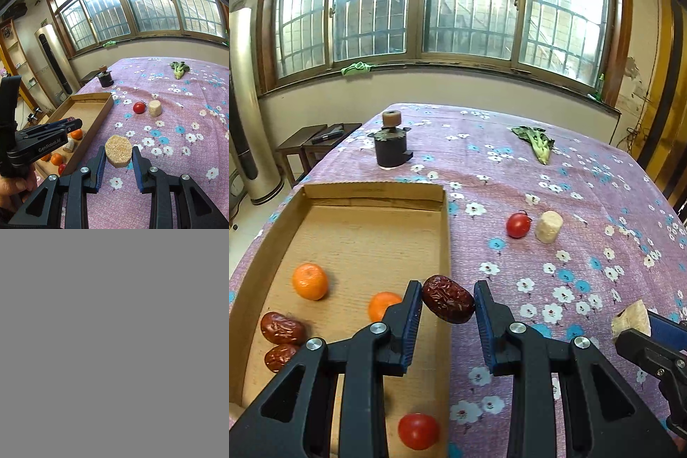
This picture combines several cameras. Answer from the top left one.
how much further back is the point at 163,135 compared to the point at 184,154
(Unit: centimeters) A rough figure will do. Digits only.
5
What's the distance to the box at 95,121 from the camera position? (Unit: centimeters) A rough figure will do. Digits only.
27
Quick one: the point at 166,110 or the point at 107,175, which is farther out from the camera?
point at 166,110
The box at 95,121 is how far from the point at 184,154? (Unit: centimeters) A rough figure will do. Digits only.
22
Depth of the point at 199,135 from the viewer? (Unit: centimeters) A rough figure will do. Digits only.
18
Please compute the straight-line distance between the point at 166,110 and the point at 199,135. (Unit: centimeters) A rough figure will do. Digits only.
11
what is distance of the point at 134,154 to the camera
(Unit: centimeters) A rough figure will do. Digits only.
10
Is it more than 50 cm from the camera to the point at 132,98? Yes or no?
No
